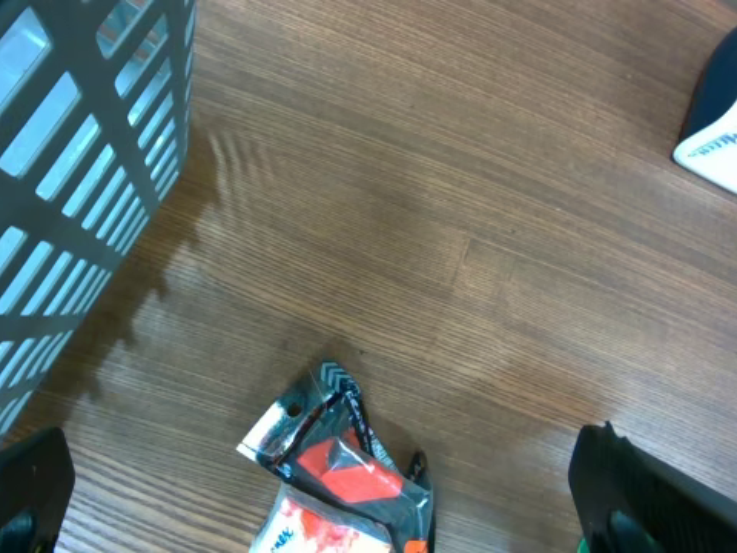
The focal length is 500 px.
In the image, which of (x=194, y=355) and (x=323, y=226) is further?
(x=323, y=226)

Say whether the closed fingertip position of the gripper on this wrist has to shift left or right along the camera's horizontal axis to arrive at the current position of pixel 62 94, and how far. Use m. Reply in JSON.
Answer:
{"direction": "left", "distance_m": 0.061}

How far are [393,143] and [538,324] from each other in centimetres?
16.7

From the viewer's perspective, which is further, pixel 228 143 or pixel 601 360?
pixel 601 360

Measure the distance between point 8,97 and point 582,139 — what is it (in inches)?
15.53

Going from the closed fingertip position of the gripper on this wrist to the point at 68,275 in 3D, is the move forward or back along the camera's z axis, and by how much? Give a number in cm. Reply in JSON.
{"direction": "forward", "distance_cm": 8.6}

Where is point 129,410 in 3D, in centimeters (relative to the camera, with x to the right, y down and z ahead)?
(-14.7, 8.3, 29.4)

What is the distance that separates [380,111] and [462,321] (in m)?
0.161

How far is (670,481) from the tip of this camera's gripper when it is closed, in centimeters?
5.6

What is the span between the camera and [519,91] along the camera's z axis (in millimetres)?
391

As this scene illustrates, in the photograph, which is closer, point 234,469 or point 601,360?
point 234,469

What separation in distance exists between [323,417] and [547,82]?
11.97 inches

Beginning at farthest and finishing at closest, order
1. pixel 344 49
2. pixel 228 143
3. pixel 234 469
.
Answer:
pixel 344 49 → pixel 228 143 → pixel 234 469

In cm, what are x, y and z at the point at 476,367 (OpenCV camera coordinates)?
(7.4, 6.4, 35.4)

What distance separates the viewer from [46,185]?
12.5cm

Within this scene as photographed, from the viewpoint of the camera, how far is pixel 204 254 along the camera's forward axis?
31.7 centimetres

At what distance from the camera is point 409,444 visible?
33.6 cm

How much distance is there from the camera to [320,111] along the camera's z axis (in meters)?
0.349

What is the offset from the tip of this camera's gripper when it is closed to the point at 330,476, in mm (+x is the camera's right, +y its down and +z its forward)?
(-14, 88, 207)

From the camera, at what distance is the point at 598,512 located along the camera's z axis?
3.54 inches

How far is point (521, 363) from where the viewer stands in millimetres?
363

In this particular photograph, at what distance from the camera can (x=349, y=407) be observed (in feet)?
1.032

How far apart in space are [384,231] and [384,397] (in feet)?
0.371

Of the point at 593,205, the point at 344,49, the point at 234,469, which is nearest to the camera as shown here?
the point at 234,469

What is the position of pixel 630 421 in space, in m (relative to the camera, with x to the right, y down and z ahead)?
(0.190, 0.106, 0.379)

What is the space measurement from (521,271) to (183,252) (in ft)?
0.779

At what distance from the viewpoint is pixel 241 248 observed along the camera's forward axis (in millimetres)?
324
